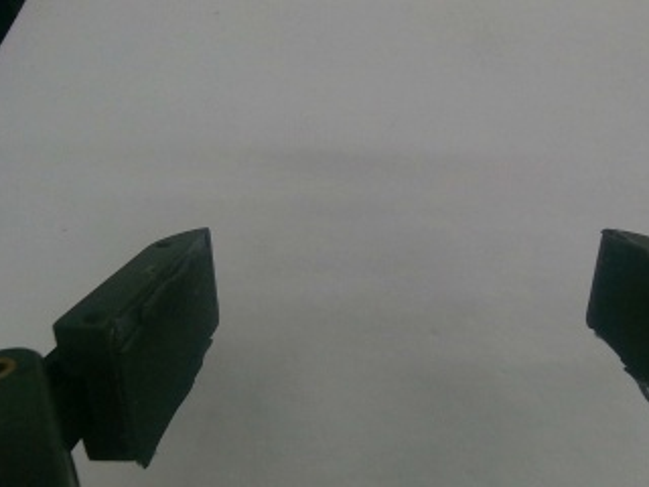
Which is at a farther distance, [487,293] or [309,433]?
[487,293]

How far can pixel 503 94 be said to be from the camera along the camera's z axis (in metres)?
0.181

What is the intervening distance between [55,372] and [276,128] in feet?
0.398

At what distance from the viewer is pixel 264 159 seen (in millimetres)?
159

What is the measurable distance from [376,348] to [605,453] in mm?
67

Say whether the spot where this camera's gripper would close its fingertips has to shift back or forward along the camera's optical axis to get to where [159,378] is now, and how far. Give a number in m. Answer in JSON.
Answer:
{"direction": "back", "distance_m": 0.040}

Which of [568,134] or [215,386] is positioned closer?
[215,386]

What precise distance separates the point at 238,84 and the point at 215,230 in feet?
0.223

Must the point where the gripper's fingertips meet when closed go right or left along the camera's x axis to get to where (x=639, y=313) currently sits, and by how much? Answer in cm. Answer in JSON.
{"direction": "right", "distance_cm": 3.9}

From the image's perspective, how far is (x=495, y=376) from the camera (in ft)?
0.399

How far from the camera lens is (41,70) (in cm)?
17.8

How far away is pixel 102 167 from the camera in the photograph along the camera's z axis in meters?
0.155

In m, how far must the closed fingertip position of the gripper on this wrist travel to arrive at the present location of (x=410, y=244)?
0.033

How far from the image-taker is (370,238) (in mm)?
143

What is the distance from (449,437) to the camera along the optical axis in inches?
4.47

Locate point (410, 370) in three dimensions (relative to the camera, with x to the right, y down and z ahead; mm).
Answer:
(24, 36, 122)

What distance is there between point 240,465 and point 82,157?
11.6 centimetres

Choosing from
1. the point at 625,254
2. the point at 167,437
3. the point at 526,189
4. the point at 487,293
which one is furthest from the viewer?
the point at 526,189

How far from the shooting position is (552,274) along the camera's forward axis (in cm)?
13.8

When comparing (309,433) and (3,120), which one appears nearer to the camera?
(309,433)

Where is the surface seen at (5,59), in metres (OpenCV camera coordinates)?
(-0.125, -0.072, 0.180)

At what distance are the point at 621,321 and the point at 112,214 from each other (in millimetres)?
144

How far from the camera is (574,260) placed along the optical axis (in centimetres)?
14.1

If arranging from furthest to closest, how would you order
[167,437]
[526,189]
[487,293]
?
1. [526,189]
2. [487,293]
3. [167,437]

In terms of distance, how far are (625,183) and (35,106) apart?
223 millimetres

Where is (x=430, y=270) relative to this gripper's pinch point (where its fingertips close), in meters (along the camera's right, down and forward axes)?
(0.015, 0.002, 0.027)

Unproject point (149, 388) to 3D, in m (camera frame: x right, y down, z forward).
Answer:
(-0.026, 0.022, 0.068)
